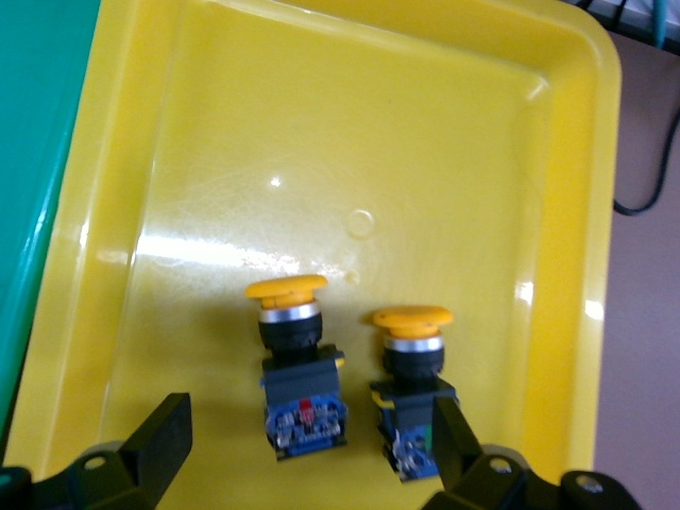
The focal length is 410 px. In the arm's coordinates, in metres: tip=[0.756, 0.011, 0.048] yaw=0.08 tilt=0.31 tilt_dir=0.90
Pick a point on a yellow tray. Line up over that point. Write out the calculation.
Yellow tray: at (409, 151)
Going straight down, the gripper lands at: (308, 394)
Offset right in the image: about 0.060 m
Offset up in the image: about 0.125 m
Image right, in the arm's axes = (cos(yaw), sin(yaw)) = (cos(0.08), sin(0.08)) = (0.997, 0.080)
Image up, in the arm's axes = (-sin(yaw), cos(yaw)) = (-0.080, 0.997)
Move = offset right * image right + offset up * image up = 0.060 * (0.997, 0.080) + 0.125 * (-0.080, 0.997) = (0.050, 0.129) m
Goal = tip + move = (0.756, 0.011) + (0.050, 0.129) = (0.806, 0.140) m
Distance to move = sqrt(0.050^2 + 0.129^2) = 0.138 m
Lined up before moving (within 0.02 m)? 0.138 >= 0.02, so no
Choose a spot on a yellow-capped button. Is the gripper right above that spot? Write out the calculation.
Yellow-capped button: at (291, 291)
Going straight down, the gripper lands at: (308, 394)
Offset right in the image: about -0.008 m
Offset up in the image: about 0.046 m
Image right, in the arm's axes = (cos(yaw), sin(yaw)) = (cos(0.08), sin(0.08)) = (0.997, 0.080)
Image up, in the arm's axes = (-sin(yaw), cos(yaw)) = (-0.080, 0.997)
Move = offset right * image right + offset up * image up = -0.008 * (0.997, 0.080) + 0.046 * (-0.080, 0.997) = (-0.012, 0.045) m
Goal = tip + move = (0.756, 0.011) + (-0.012, 0.045) = (0.744, 0.056) m
Distance to move = sqrt((-0.012)^2 + 0.045^2) = 0.047 m
Lined up (within 0.02 m)? 0.047 >= 0.02, so no
